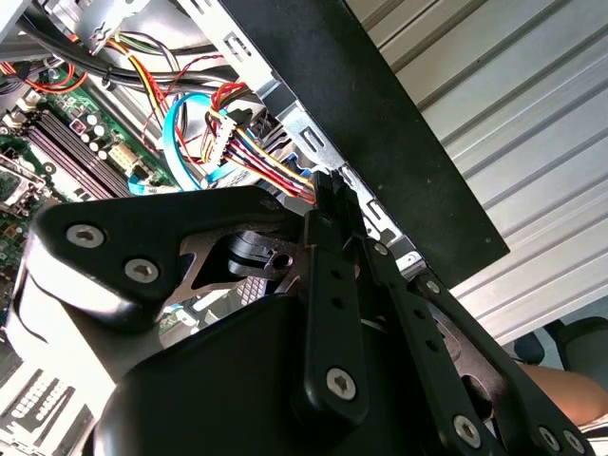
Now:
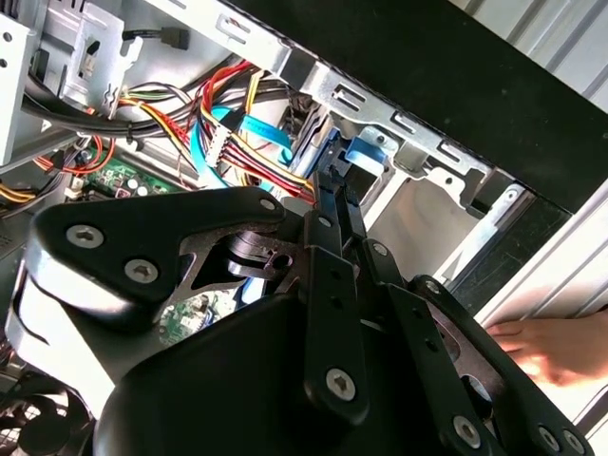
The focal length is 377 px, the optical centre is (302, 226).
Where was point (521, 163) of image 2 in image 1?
[423, 238]
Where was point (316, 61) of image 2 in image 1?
[296, 100]
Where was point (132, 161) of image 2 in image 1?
[98, 98]
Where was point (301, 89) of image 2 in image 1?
[276, 117]
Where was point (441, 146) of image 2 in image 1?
[370, 203]
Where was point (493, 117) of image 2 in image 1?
[415, 197]
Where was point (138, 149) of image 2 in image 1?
[108, 89]
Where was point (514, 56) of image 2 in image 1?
[444, 158]
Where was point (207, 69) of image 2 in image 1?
[203, 44]
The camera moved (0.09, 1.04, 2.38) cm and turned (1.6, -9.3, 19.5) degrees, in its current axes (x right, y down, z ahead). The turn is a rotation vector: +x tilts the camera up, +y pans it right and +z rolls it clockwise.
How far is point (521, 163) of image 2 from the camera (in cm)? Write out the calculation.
In image 1: (423, 238)
Lens distortion: small
With the camera's turn undone = (423, 238) rotated by (-1.6, 9.3, -19.5) degrees = (492, 195)
Parallax in y = 195 - 163 = 32 px
Pixels from centre = 195 - 226 = -31 px
Depth = (focal length · move down - pixels from centre · move ahead) / parallax = (377 · 1.04 - (-31) · 2.38) / 32 = (392.08 - (-73.78)) / 32 = 465.86 / 32 = 14.6 cm
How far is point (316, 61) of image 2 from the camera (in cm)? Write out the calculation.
In image 1: (296, 100)
Lens distortion: small
With the camera's turn undone = (296, 100) rotated by (-1.6, 9.3, -19.5) degrees = (316, 110)
Parallax in y = 110 - 61 = 49 px
Pixels from centre = 110 - 226 = -116 px
Depth = (focal length · move down - pixels from centre · move ahead) / parallax = (377 · 1.04 - (-116) · 2.38) / 49 = (392.08 - (-276.08)) / 49 = 668.16 / 49 = 13.6 cm
